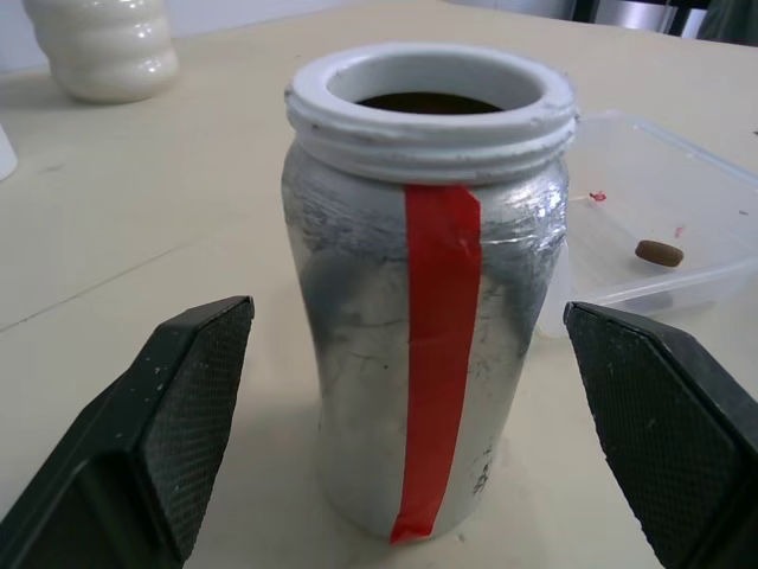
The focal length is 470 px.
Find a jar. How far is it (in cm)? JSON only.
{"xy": [424, 180], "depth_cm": 6.2}
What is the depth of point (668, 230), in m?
0.240
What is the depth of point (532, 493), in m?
0.125
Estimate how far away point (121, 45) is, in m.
0.374
